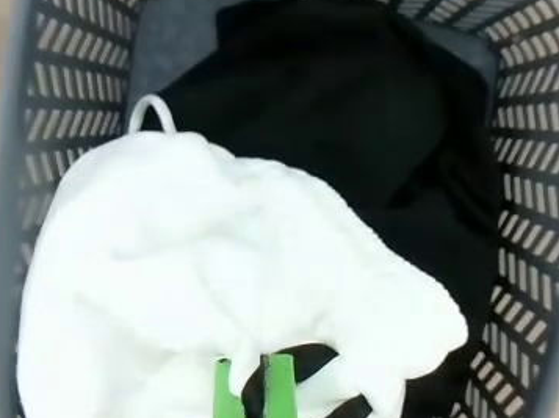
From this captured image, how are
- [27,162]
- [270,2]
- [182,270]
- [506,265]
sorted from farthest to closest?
[270,2] > [506,265] > [27,162] > [182,270]

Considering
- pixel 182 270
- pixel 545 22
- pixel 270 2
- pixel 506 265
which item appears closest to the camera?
pixel 182 270

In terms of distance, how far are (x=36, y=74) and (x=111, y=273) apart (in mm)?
89

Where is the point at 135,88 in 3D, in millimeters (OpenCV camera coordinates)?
(-79, -67, 304)

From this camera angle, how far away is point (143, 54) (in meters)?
0.301

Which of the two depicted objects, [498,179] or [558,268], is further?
[498,179]

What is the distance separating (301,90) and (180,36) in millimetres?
100

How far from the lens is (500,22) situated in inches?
10.17

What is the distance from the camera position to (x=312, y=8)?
0.248 m

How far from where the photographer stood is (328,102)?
232 millimetres

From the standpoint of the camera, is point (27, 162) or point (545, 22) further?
point (545, 22)

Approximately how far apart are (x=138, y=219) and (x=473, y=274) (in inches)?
5.67

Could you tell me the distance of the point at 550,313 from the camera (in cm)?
20.3

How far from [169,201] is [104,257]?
0.027 m

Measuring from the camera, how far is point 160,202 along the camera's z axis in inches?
6.91

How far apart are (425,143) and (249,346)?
0.123 m

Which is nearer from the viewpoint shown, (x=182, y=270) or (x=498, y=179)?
(x=182, y=270)

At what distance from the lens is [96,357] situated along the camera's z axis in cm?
16.3

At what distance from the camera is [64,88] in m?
0.226

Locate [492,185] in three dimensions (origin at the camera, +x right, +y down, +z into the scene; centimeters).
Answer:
(9.8, -1.2, 25.1)

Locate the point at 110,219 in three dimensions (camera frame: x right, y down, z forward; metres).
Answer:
(-0.053, 0.003, 0.175)

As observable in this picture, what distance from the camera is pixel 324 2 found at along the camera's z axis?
24.8cm

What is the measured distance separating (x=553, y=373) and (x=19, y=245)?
0.211 metres
